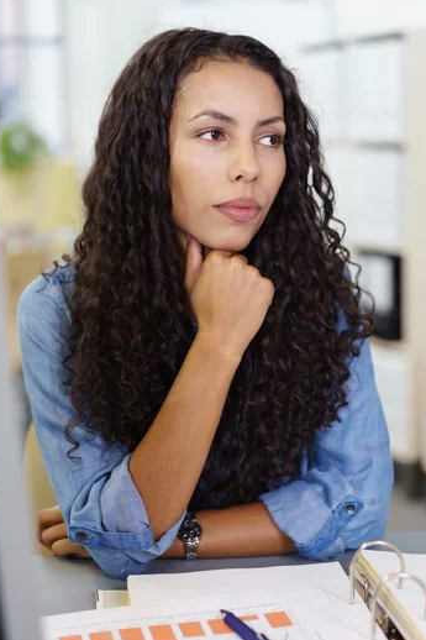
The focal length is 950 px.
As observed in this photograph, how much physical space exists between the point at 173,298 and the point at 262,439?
0.23 meters

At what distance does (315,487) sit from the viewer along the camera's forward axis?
1.27 m

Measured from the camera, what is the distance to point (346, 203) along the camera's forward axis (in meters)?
4.08

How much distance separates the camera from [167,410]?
3.89 feet

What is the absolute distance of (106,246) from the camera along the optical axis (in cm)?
129

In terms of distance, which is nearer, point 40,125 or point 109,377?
point 109,377

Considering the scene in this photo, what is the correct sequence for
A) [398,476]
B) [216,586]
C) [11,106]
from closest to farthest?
[216,586]
[398,476]
[11,106]

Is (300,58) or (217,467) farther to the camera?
(300,58)

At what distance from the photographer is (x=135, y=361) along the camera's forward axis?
1.27 metres

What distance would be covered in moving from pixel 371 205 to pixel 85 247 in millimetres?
2697

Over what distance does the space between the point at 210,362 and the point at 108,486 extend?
0.65 feet

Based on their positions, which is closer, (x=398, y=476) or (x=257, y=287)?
(x=257, y=287)

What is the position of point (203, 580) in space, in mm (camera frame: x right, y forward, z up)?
(-11, 1063, -289)

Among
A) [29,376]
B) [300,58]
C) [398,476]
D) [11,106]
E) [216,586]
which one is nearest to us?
[216,586]

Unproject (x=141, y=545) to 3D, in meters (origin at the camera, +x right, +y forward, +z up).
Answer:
(-0.08, 1.12, -0.27)

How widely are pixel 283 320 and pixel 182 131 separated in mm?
307

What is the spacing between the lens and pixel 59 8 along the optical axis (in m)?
6.55

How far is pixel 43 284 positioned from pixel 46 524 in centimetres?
34

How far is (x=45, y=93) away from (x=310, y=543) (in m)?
5.97

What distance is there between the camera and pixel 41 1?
660 cm

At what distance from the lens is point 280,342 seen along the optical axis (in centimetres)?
135

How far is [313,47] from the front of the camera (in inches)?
167

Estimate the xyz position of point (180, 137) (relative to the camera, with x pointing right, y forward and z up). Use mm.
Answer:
(-42, 1240, 238)
